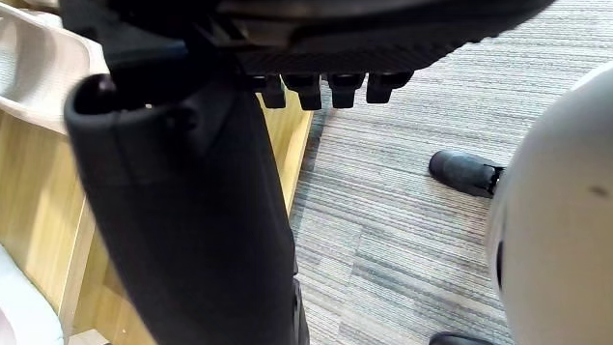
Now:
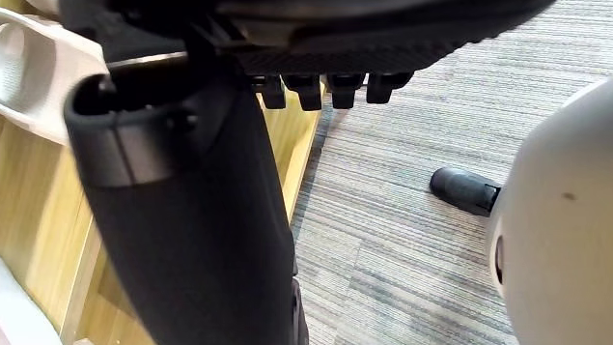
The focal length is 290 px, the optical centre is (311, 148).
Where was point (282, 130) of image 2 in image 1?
[279, 121]
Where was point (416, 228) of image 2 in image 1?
[416, 212]
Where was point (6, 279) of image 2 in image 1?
[8, 266]
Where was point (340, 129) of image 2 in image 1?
[337, 118]
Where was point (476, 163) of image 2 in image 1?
[475, 144]
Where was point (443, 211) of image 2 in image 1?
[443, 193]
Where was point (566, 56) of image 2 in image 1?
[563, 31]
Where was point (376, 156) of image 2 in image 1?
[373, 142]
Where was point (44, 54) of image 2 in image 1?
[36, 44]
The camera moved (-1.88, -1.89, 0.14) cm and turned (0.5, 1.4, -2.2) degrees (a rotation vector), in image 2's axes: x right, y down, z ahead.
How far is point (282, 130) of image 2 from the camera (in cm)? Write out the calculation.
Same point in image 1: (279, 121)
Lens distortion: small
Corrected for the turn = (279, 121) rotated by (-0.5, -1.4, 2.2) degrees = (273, 122)
Disparity in x = 273 - 282 = -9 px, too small to triangulate
Estimated depth ≈ 56.1 cm
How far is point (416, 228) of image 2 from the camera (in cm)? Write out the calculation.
Same point in image 1: (416, 212)
Lens distortion: small
Corrected for the turn = (416, 212) rotated by (-0.5, -1.4, 2.2) degrees = (406, 218)
Disparity in x = 406 - 416 = -10 px
Pixels from centre = 406 - 311 = 95 px
Depth = (focal length * move right - pixels from centre * move ahead) / disparity = (290 * (-1.88) - 95 * 0.14) / (-10) = (-545.2 - 13.3) / (-10) = -558.5 / (-10) = 55.9 cm
